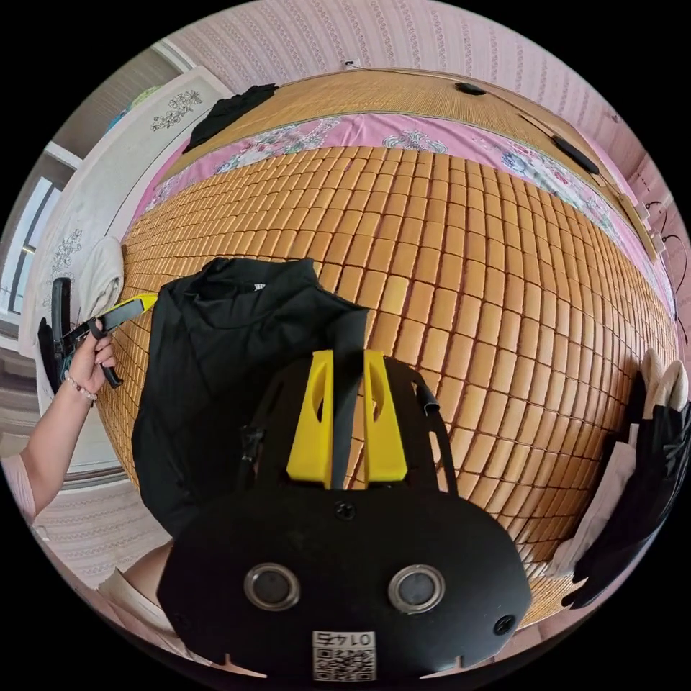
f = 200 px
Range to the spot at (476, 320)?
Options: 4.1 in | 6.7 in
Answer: 6.7 in
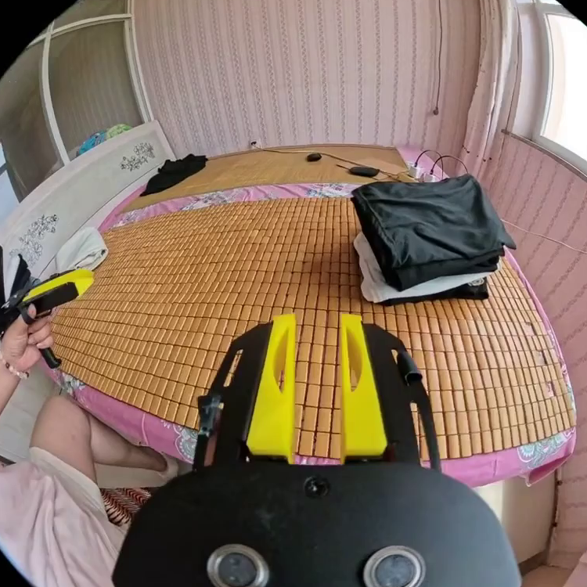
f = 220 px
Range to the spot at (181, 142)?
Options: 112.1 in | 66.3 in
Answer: 66.3 in
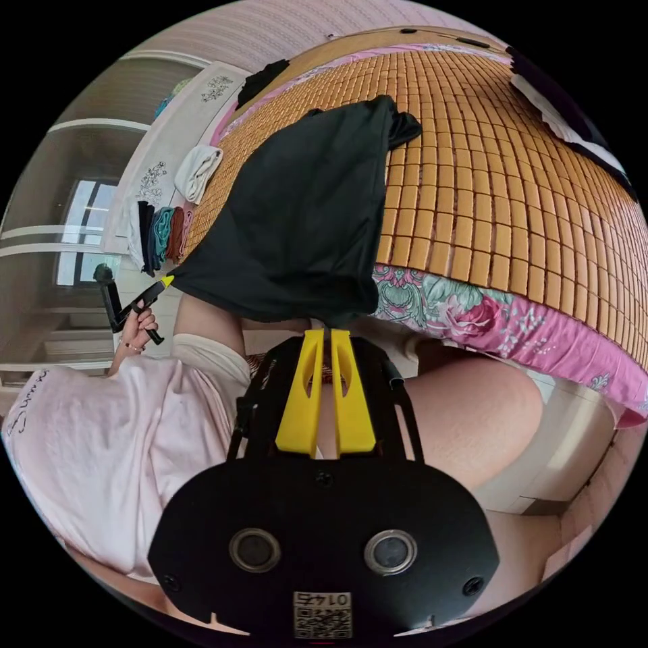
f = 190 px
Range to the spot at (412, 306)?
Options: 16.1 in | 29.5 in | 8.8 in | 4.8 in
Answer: 8.8 in
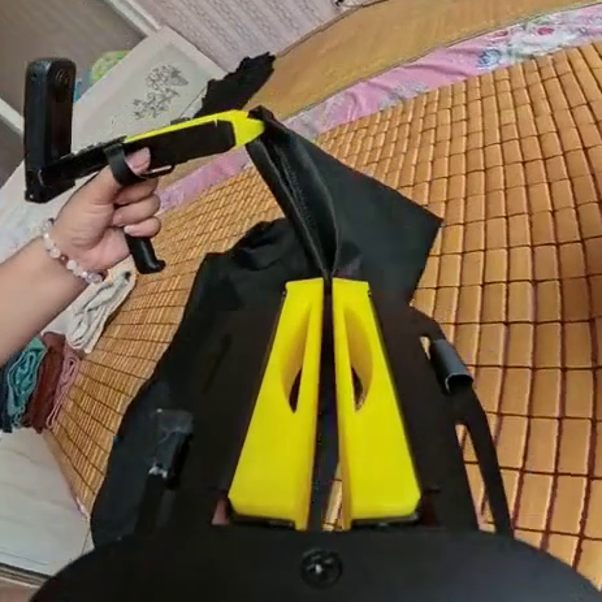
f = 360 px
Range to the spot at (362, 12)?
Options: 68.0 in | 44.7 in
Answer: 44.7 in
